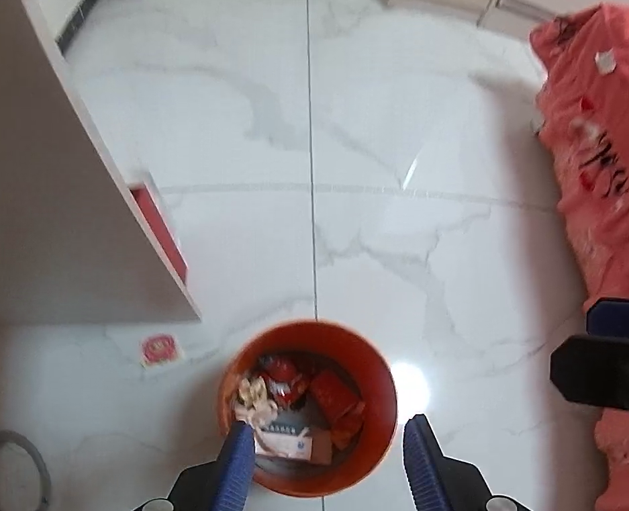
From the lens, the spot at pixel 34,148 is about 10.2 inches away.
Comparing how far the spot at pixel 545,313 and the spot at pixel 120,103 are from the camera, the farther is the spot at pixel 120,103.
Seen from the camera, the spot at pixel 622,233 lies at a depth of 25.5 inches.
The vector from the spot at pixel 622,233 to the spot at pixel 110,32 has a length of 59.0 inches.
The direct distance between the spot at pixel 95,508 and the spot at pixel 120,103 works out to 37.4 inches.
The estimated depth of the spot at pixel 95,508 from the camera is 22.7 inches.
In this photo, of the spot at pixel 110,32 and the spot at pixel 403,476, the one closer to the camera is the spot at pixel 403,476.
